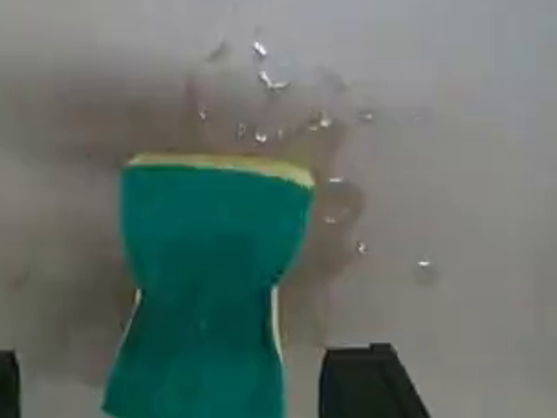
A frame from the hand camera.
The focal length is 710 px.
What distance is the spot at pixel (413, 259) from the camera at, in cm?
It's about 29.4 centimetres away.
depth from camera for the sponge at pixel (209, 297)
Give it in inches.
It's 10.2 inches away.
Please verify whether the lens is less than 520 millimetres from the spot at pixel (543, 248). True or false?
true
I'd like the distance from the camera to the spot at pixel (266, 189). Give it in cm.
It's roughly 25.0 centimetres from the lens.
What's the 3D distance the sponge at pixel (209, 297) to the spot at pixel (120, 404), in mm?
Around 53 millimetres, point to point.
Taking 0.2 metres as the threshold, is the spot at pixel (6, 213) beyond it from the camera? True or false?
true
